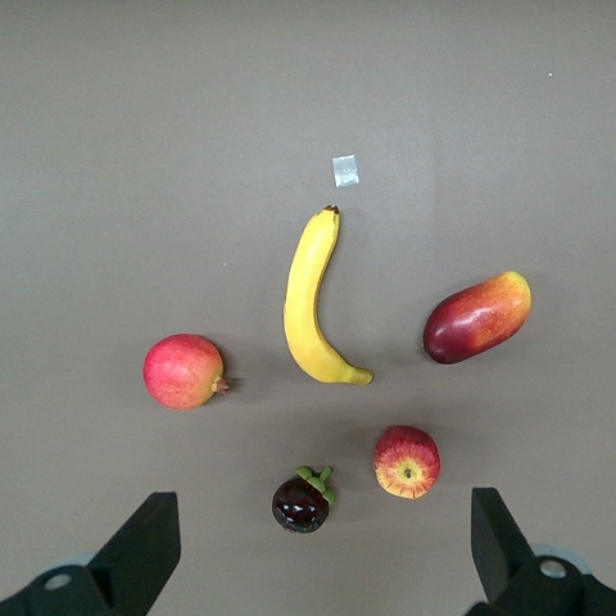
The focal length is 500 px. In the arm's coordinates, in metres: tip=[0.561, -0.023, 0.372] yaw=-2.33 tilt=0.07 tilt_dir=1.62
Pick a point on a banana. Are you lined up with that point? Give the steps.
Banana: pixel (313, 300)
Spot straight below the gripper: (366, 323)
Gap right in the image ≈ -0.053 m
Gap up in the image ≈ 0.028 m
Image right, in the arm's axes = (cos(yaw), sin(yaw)) = (cos(-2.33), sin(-2.33)) = (-0.688, -0.725)
Image up, in the arm's axes = (-sin(yaw), cos(yaw)) = (0.725, -0.688)
Move = gap right · image right + gap up · image up = -0.053 · (-0.688, -0.725) + 0.028 · (0.725, -0.688) = (0.057, 0.019) m
New position = tip + move = (0.561, -0.023) + (0.057, 0.019) = (0.618, -0.004) m
Distance to move = √(0.057² + 0.019²) = 0.060 m
Lined up (within 0.02 m)? 0.060 ≥ 0.02, so no
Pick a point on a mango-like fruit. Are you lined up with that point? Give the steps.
Mango-like fruit: pixel (475, 317)
Spot straight below the gripper: (366, 323)
Gap right in the image ≈ 0.106 m
Gap up in the image ≈ 0.013 m
Image right, in the arm's axes = (cos(yaw), sin(yaw)) = (cos(-2.33), sin(-2.33)) = (-0.688, -0.725)
Image up, in the arm's axes = (-sin(yaw), cos(yaw)) = (0.725, -0.688)
Move = gap right · image right + gap up · image up = 0.106 · (-0.688, -0.725) + 0.013 · (0.725, -0.688) = (-0.064, -0.086) m
New position = tip + move = (0.561, -0.023) + (-0.064, -0.086) = (0.497, -0.109) m
Distance to move = √((-0.064)² + (-0.086)²) = 0.107 m
Lined up (within 0.02 m)? 0.107 ≥ 0.02, so no
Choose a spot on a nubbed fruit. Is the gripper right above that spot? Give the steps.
Nubbed fruit: pixel (184, 372)
Spot straight below the gripper: (366, 323)
Gap right in the image ≈ -0.177 m
Gap up in the image ≈ -0.036 m
Image right, in the arm's axes = (cos(yaw), sin(yaw)) = (cos(-2.33), sin(-2.33)) = (-0.688, -0.725)
Image up, in the arm's axes = (-sin(yaw), cos(yaw)) = (0.725, -0.688)
Move = gap right · image right + gap up · image up = -0.177 · (-0.688, -0.725) + (-0.036) · (0.725, -0.688) = (0.096, 0.153) m
New position = tip + move = (0.561, -0.023) + (0.096, 0.153) = (0.657, 0.130) m
Distance to move = √(0.096² + 0.153²) = 0.181 m
Lined up (within 0.02 m)? 0.181 ≥ 0.02, so no
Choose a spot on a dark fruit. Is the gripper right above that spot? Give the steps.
Dark fruit: pixel (299, 502)
Spot straight below the gripper: (366, 323)
Gap right in the image ≈ -0.071 m
Gap up in the image ≈ -0.179 m
Image right, in the arm's axes = (cos(yaw), sin(yaw)) = (cos(-2.33), sin(-2.33)) = (-0.688, -0.725)
Image up, in the arm's axes = (-sin(yaw), cos(yaw)) = (0.725, -0.688)
Move = gap right · image right + gap up · image up = -0.071 · (-0.688, -0.725) + (-0.179) · (0.725, -0.688) = (-0.081, 0.175) m
New position = tip + move = (0.561, -0.023) + (-0.081, 0.175) = (0.480, 0.152) m
Distance to move = √((-0.081)² + 0.175²) = 0.193 m
Lined up (within 0.02 m)? 0.193 ≥ 0.02, so no
